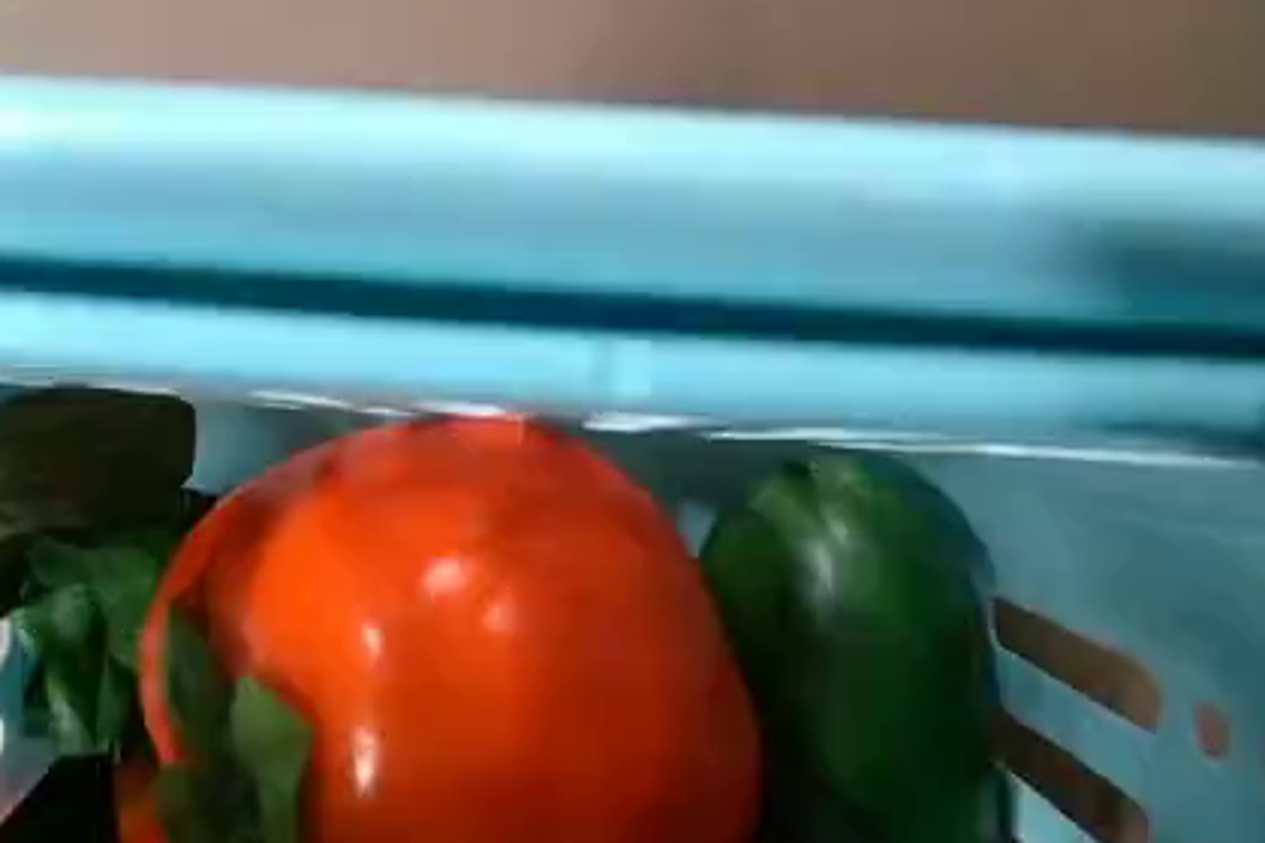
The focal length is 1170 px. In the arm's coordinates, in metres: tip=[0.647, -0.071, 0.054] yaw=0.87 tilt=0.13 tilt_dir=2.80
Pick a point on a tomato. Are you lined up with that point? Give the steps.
Tomato: pixel (483, 618)
Going straight down, the gripper lands at: (446, 777)
Gap right in the image: about 0.007 m
Gap up in the image: about 0.028 m
Image right, in the arm's axes = (cos(yaw), sin(yaw)) = (cos(0.87), sin(0.87)) = (0.645, 0.764)
Image up, in the arm's axes = (-sin(yaw), cos(yaw)) = (-0.764, 0.645)
Move = gap right * image right + gap up * image up = 0.007 * (0.645, 0.764) + 0.028 * (-0.764, 0.645) = (-0.017, 0.023) m
Goal = tip + move = (0.647, -0.071) + (-0.017, 0.023) = (0.630, -0.048) m
Length of the move = sqrt((-0.017)^2 + 0.023^2) = 0.029 m
Lined up (within 0.02 m)? 0.029 >= 0.02, so no
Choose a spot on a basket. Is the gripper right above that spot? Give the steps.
Basket: pixel (1173, 362)
Going straight down, the gripper lands at: (446, 777)
Gap right in the image: about 0.048 m
Gap up in the image: about 0.053 m
Image right, in the arm's axes = (cos(yaw), sin(yaw)) = (cos(0.87), sin(0.87)) = (0.645, 0.764)
Image up, in the arm's axes = (-sin(yaw), cos(yaw)) = (-0.764, 0.645)
Move = gap right * image right + gap up * image up = 0.048 * (0.645, 0.764) + 0.053 * (-0.764, 0.645) = (-0.010, 0.071) m
Goal = tip + move = (0.647, -0.071) + (-0.010, 0.071) = (0.637, 0.000) m
Length of the move = sqrt((-0.010)^2 + 0.071^2) = 0.072 m
Lined up (within 0.02 m)? 0.072 >= 0.02, so no
